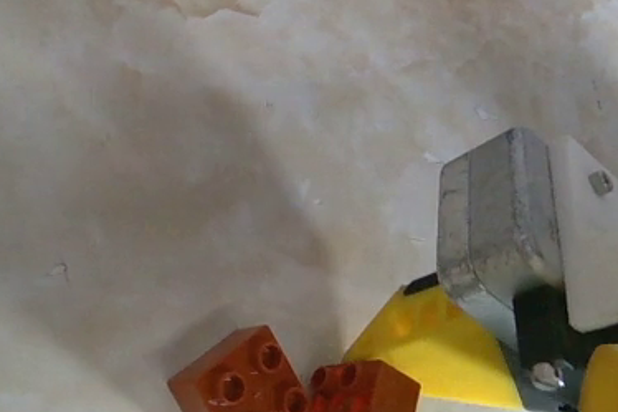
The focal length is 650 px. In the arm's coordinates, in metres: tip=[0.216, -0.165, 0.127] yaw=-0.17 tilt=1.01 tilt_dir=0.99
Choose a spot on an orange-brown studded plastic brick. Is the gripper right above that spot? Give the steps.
Orange-brown studded plastic brick: at (240, 396)
Going straight down, the gripper lands at: (38, 401)
Gap right in the image ≈ 0.051 m
Gap up in the image ≈ 0.002 m
Image right, in the arm's axes = (cos(yaw), sin(yaw)) = (cos(-0.17), sin(-0.17)) = (0.986, -0.169)
Image up, in the arm's axes = (-sin(yaw), cos(yaw)) = (0.169, 0.986)
Move = gap right · image right + gap up · image up = 0.051 · (0.986, -0.169) + 0.002 · (0.169, 0.986) = (0.051, -0.007) m
New position = tip + move = (0.216, -0.165) + (0.051, -0.007) = (0.267, -0.172) m
Distance to move = √(0.051² + (-0.007)²) = 0.051 m
Lined up (within 0.02 m)? 0.051 ≥ 0.02, so no
